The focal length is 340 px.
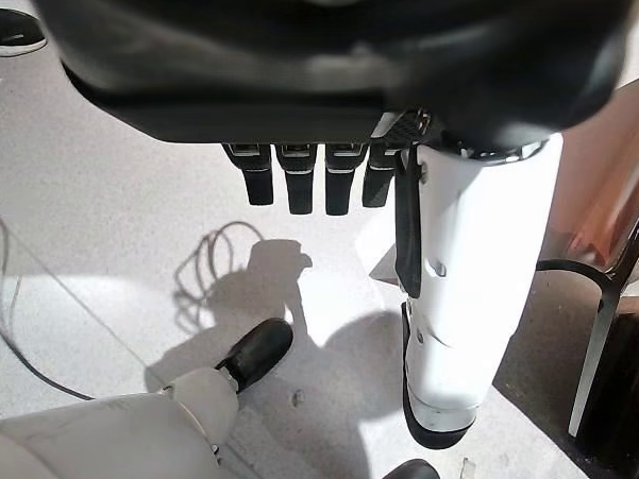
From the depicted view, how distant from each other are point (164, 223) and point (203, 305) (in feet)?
0.420

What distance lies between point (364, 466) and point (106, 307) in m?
0.388

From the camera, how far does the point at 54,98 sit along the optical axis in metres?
0.503

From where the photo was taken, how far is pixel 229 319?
0.464 meters

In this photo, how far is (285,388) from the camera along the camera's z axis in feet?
1.487

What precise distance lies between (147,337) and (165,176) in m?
0.223

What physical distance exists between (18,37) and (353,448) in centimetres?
77.4

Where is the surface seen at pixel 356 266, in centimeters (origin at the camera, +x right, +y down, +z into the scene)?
(5.4, 3.9, 50.1)

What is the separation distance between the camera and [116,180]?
0.488 meters

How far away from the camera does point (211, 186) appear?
1.653 ft

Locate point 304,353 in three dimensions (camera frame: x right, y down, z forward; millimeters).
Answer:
(-20, 153, 465)

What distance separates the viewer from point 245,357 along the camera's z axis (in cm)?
41.5

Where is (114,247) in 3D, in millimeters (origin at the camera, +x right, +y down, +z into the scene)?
(-276, 11, 466)

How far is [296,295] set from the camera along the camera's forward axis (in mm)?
482

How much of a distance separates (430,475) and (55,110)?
71.0 centimetres

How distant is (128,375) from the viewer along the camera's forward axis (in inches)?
17.07

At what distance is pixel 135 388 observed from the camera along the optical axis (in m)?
0.432

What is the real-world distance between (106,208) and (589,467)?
0.752m
